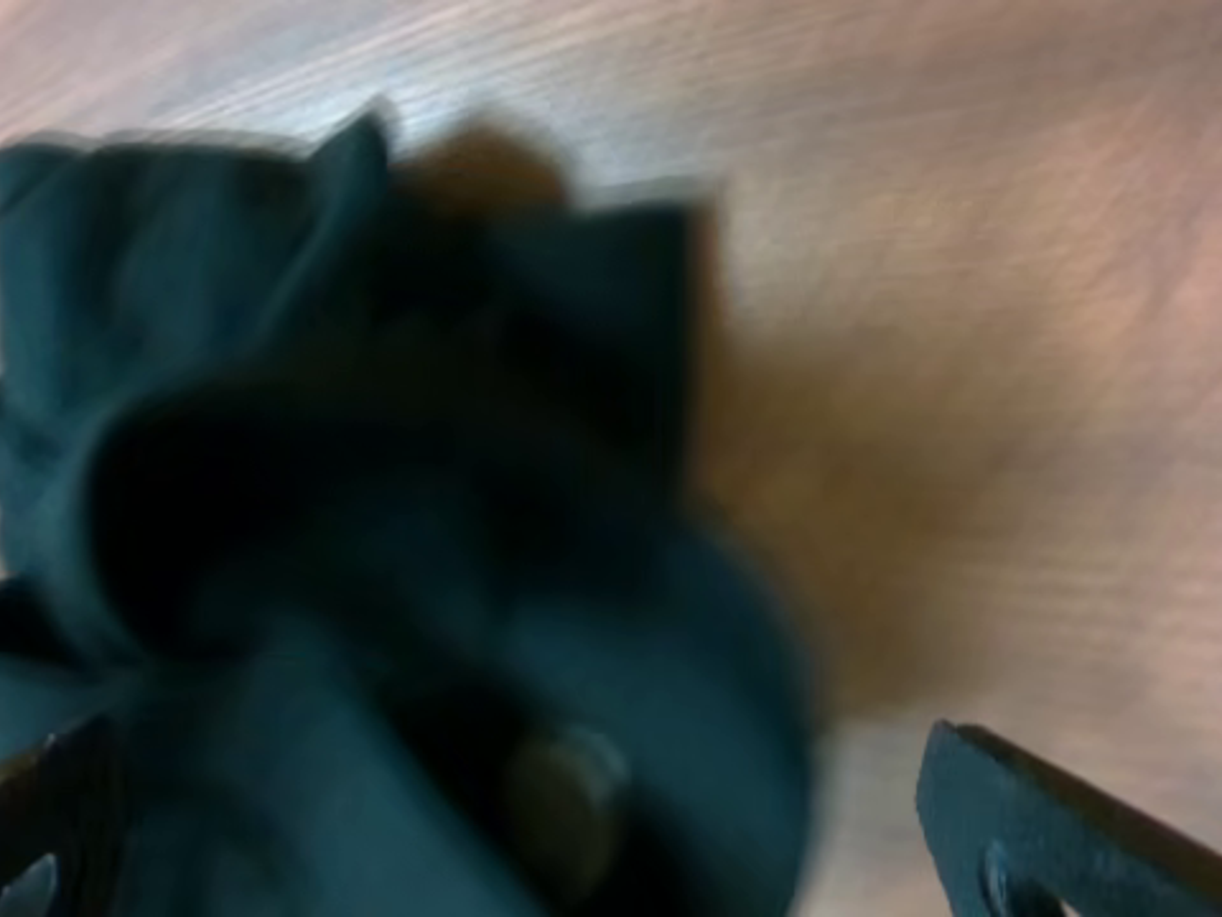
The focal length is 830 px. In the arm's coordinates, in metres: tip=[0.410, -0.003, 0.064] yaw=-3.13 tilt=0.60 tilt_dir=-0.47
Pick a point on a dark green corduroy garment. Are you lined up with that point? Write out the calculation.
Dark green corduroy garment: at (365, 574)
Going straight down, the gripper lands at: (700, 622)
Error right in the image ≈ -0.050 m
Error up in the image ≈ 0.008 m
Image right, in the arm's axes = (cos(yaw), sin(yaw)) = (cos(-3.13), sin(-3.13)) = (-1.000, -0.012)
Image up, in the arm's axes = (-sin(yaw), cos(yaw)) = (0.012, -1.000)
Move = error right × image right + error up × image up = -0.050 × (-1.000, -0.012) + 0.008 × (0.012, -1.000) = (0.050, -0.007) m
Target = tip + move = (0.410, -0.003) + (0.050, -0.007) = (0.460, -0.010) m
Distance to move = √(0.050² + (-0.007)²) = 0.050 m
Lined up (within 0.02 m)? 0.050 ≥ 0.02, so no
